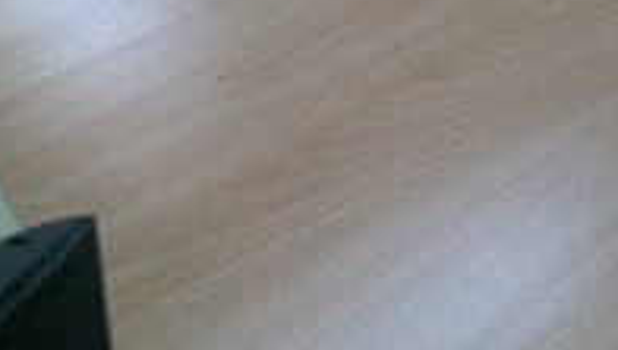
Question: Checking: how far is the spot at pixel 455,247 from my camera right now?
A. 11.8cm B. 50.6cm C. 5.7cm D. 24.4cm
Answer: D.

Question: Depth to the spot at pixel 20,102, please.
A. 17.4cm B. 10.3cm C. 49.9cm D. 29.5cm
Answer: D.

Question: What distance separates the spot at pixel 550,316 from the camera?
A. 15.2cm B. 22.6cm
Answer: B.

